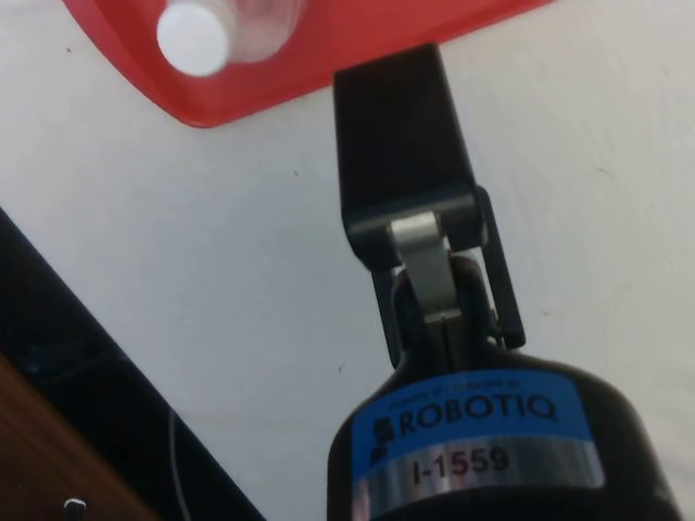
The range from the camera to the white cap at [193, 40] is 28.0 cm.
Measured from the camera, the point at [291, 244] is 63.0 cm away.
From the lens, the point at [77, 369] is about 189.3 cm away.
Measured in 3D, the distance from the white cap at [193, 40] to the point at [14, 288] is 164.6 cm.
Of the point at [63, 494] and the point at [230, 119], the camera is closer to the point at [230, 119].
